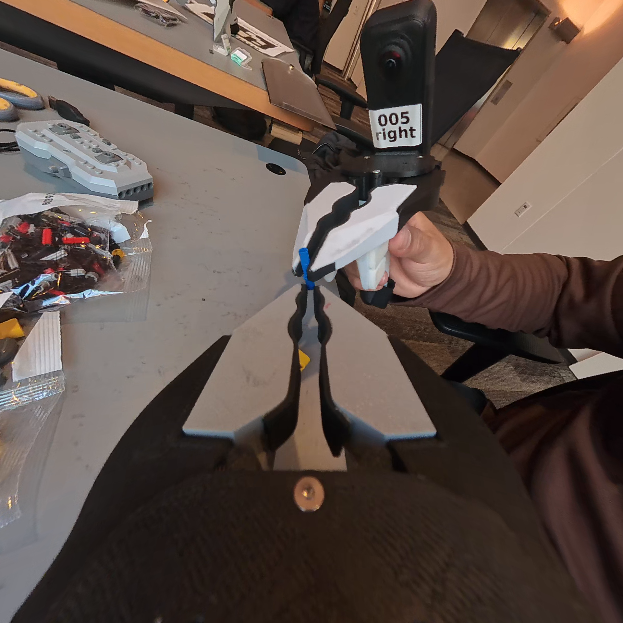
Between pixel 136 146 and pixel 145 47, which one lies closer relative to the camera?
pixel 136 146

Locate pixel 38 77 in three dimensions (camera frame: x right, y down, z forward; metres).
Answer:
(-0.357, -0.306, 0.341)

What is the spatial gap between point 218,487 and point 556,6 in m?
7.333

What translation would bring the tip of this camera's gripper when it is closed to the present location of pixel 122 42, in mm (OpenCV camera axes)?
(-258, -353, 205)

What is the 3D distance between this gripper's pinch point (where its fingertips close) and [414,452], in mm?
106

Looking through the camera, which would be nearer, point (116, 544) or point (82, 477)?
point (116, 544)

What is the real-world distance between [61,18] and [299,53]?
2.573 m

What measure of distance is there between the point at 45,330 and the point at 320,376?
18.8 centimetres

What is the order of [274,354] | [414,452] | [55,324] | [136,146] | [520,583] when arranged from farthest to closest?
[136,146], [55,324], [274,354], [414,452], [520,583]

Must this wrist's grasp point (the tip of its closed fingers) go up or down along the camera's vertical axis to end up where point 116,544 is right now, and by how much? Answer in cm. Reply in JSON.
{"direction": "down", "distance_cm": 5.4}

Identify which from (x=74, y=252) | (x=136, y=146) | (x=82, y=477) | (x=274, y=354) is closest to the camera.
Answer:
(x=274, y=354)

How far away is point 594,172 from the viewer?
6.217 ft

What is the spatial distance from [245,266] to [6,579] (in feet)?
0.778

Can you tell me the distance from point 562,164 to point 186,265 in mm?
3064

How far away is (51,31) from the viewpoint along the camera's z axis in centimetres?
35.4

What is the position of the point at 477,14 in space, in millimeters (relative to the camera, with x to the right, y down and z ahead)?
(2619, -4692, 4124)

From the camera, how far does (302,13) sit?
78.60 inches

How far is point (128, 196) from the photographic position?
0.247m

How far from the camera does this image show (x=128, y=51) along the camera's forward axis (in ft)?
1.199

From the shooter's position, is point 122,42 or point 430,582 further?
point 122,42

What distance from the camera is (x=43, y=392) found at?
0.147m

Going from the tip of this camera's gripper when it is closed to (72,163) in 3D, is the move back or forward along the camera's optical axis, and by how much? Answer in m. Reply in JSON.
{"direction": "forward", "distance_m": 0.073}

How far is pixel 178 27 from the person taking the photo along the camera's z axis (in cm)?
44.5

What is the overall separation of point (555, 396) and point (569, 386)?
0.046m

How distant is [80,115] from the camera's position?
30.3 cm

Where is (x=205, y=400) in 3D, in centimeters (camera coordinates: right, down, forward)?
(-2.9, 2.5, 7.2)

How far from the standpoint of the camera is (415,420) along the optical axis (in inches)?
2.65
